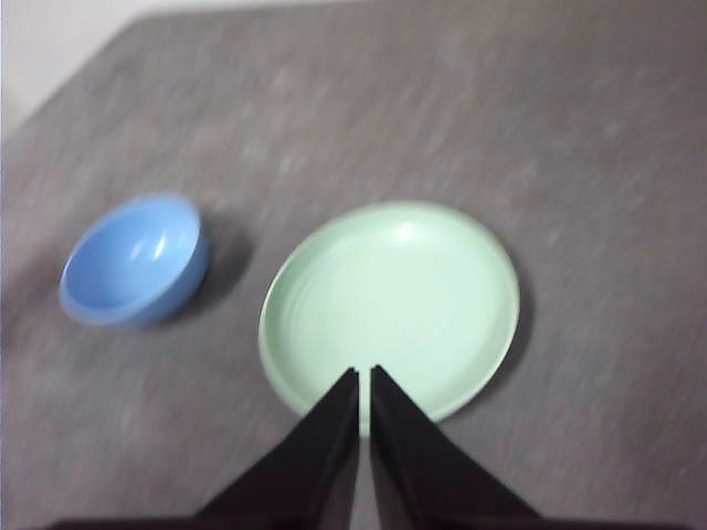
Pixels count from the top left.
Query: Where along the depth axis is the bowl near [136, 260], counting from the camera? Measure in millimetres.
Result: 501
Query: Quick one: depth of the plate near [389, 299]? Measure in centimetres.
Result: 40.5
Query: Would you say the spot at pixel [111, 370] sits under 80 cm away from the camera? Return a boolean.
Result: True
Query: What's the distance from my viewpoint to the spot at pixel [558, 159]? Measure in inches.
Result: 17.7
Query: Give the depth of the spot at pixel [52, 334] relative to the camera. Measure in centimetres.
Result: 49.3
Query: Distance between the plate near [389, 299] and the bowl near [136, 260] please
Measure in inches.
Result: 10.6
